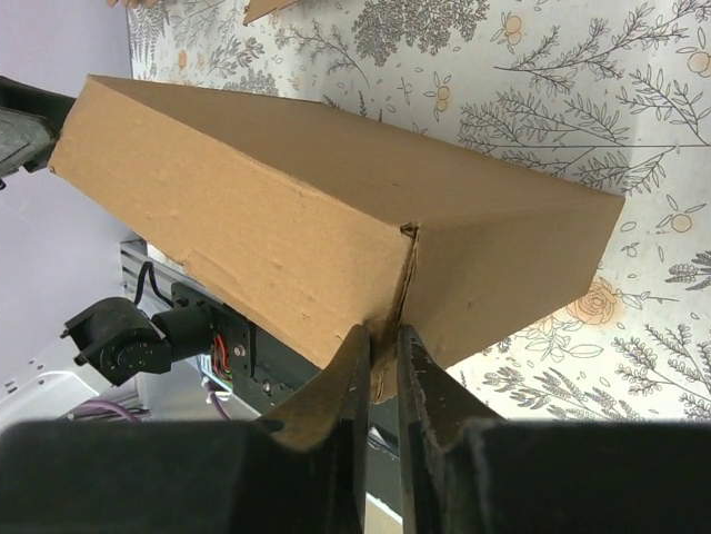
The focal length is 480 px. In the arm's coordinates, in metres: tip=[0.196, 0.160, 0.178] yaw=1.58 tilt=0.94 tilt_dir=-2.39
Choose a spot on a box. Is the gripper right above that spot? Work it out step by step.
Box: pixel (346, 223)
Spot straight below the gripper: (582, 256)
Error right in the image ~ -0.012 m
Error up in the image ~ 0.033 m
Image right, in the arm's axes = (cos(yaw), sin(yaw)) = (cos(1.58), sin(1.58)) = (-0.009, 1.000)
Image up, in the arm's axes = (-sin(yaw), cos(yaw)) = (-1.000, -0.009)
Move = error right * image right + error up * image up = -0.012 * (-0.009, 1.000) + 0.033 * (-1.000, -0.009) = (-0.033, -0.012) m
Target = tip + move = (0.196, 0.160) + (-0.033, -0.012) = (0.163, 0.148) m
Distance to move = sqrt((-0.033)**2 + (-0.012)**2) = 0.035 m
Lined up (within 0.02 m)? 0.035 >= 0.02, so no
